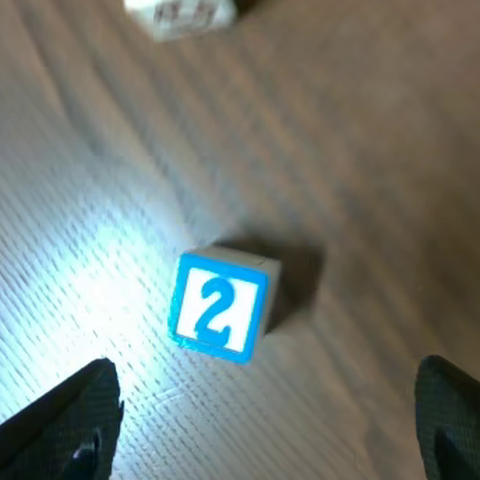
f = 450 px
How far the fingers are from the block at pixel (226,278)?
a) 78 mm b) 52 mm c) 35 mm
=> b
